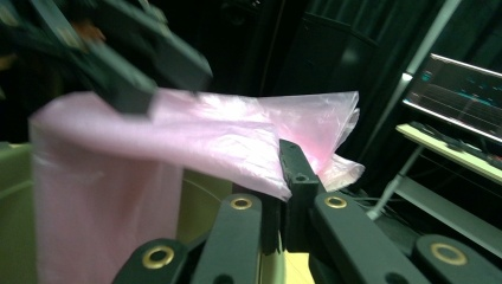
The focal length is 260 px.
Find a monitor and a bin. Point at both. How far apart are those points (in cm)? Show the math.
Monitor: pixel (462, 83), depth ≈ 153.3 cm
Bin: pixel (13, 182), depth ≈ 18.9 cm
Difference in the image plane ≈ 149.6 cm
Depth difference = 153.3 − 18.9 = 134.4 cm
Distance = √(difference in the image plane² + depth difference²) = √(149.6² + 134.4²) = 201.1 cm
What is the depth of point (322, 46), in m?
1.593
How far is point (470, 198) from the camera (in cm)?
171.2
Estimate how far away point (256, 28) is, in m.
1.489
